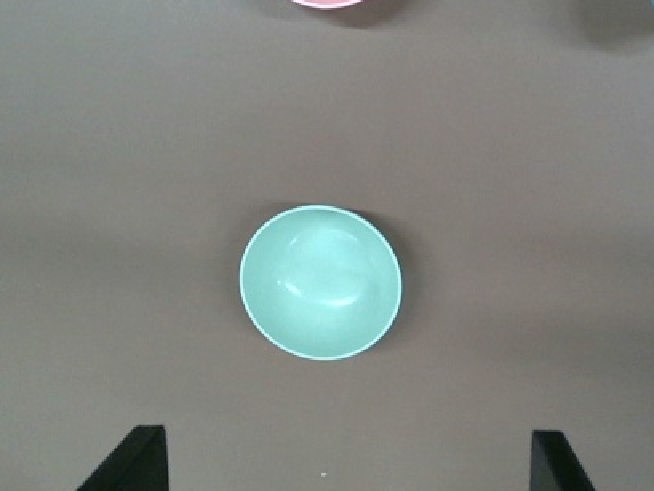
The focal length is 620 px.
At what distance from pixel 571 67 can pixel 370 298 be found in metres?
0.265

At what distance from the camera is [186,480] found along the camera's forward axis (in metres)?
0.662

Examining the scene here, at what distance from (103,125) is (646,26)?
0.475 meters

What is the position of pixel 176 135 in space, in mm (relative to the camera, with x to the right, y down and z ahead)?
(-132, -99, 562)

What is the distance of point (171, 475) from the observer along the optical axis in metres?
0.663

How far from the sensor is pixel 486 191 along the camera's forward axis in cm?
53.0

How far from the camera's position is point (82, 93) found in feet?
1.854

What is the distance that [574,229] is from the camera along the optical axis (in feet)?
1.726

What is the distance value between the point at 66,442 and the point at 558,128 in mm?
574

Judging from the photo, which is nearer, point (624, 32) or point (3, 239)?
point (624, 32)

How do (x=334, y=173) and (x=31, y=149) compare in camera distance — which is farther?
(x=31, y=149)

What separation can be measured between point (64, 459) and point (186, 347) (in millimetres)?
190

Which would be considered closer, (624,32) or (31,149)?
(624,32)

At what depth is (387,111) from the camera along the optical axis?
0.526 meters

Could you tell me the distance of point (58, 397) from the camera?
2.155 ft

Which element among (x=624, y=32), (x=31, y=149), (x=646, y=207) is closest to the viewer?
(x=624, y=32)

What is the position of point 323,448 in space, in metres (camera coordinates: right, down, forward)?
(-0.002, 0.201, 0.627)

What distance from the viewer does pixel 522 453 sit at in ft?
1.947

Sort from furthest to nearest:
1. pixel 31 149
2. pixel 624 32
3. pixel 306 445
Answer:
1. pixel 306 445
2. pixel 31 149
3. pixel 624 32

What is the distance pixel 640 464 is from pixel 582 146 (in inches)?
12.52

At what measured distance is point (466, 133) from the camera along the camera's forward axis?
1.705 ft

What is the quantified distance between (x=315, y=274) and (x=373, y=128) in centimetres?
14.3

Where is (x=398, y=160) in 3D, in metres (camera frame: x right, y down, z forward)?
(0.063, -0.075, 0.536)
